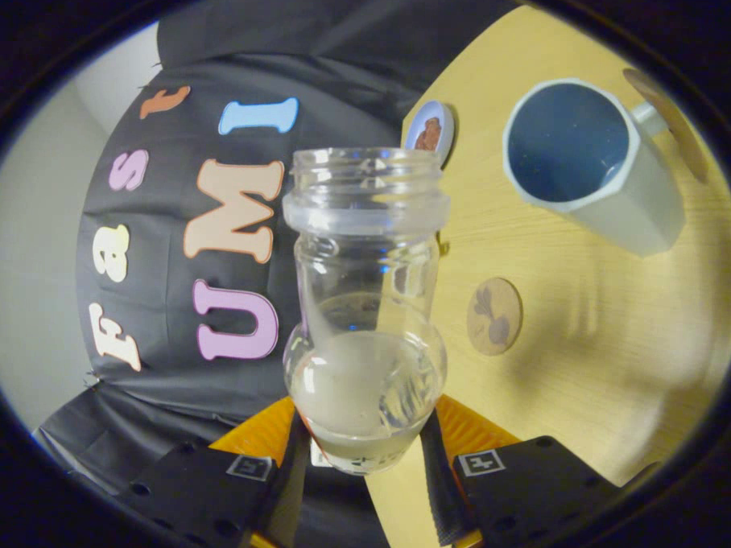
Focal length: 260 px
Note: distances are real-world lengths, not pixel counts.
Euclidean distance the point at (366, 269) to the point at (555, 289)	19.5 cm.
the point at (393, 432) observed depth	8.1 cm.
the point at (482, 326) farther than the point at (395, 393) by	19.8 cm.
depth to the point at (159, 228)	71.3 cm.
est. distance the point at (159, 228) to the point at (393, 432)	100.4 cm.
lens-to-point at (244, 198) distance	75.4 cm.
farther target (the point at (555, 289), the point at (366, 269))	The point at (555, 289).
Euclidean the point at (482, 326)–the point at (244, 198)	78.9 cm.
